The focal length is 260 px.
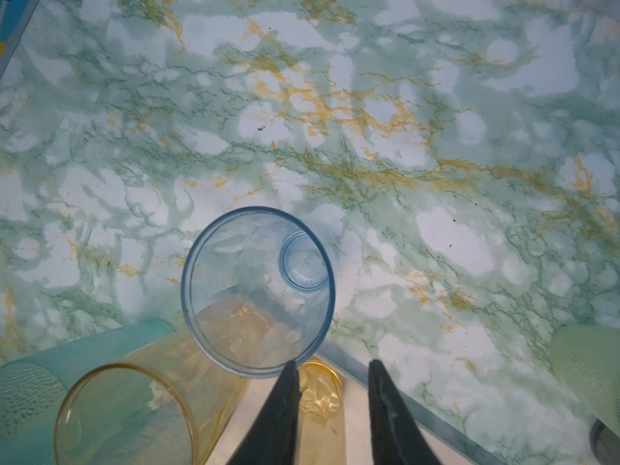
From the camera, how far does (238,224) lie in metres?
0.157

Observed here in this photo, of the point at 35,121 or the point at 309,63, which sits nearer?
the point at 309,63

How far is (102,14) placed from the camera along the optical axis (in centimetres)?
32.5

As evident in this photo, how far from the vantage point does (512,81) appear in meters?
0.247

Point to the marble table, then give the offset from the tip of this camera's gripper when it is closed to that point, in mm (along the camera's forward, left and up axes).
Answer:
[462, 120], offset (159, -149, 155)

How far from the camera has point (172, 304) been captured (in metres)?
0.310

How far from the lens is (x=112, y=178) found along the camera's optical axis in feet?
1.062

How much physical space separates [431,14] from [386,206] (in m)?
0.192

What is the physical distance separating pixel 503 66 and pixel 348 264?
24.3 cm

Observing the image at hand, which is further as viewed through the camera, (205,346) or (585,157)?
(585,157)

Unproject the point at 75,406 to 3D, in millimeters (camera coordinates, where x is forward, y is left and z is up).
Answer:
(160, 134, -93)

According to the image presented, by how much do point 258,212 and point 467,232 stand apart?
215mm

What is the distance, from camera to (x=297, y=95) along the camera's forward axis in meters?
0.284

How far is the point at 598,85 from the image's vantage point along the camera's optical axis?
23.4 cm

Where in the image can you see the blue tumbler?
(258,292)

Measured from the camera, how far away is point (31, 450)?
21.4 cm

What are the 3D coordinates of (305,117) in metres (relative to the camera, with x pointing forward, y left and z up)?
(0.283, 0.004, 0.117)

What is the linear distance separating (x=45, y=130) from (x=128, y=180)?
0.420ft
